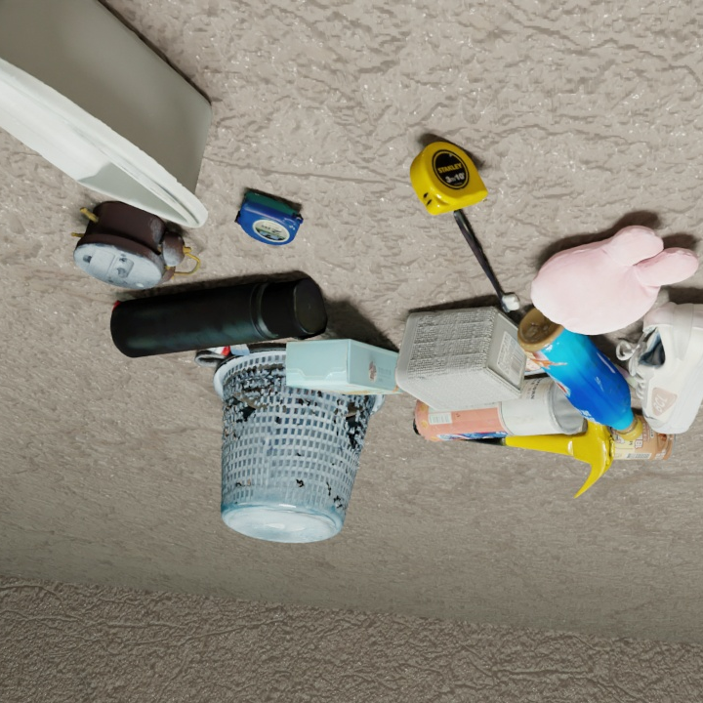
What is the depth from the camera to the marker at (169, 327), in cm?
108.3
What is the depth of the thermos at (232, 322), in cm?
99.1
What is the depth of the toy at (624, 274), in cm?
83.5
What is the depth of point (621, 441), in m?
1.125
